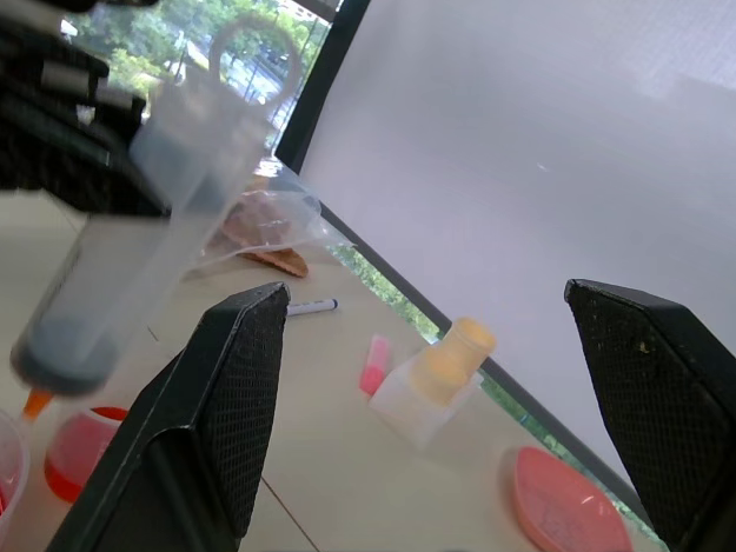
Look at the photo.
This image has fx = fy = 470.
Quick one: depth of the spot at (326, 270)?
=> 0.745 m
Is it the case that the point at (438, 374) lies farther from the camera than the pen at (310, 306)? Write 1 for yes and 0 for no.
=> 0
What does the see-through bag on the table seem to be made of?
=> It seems to be made of thin, clear plastic.
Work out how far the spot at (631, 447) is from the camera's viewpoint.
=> 0.077 m
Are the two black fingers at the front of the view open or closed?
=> They are open, with a wide gap between them.
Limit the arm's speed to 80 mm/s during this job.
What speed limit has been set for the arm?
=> The arm's speed limit is 80 mm/s.
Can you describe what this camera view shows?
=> A pale tabletop holds a marker, a pink item, a yellowish object with a whitish base, a reddish-pink dish and a clear plastic bag with something brown by it. On the left, another dark gripper appears to hold a large, blurry syringe with an orange tip near cups with red contents. A large white surface rises behind the table, and greenery shows through glass at the top left.
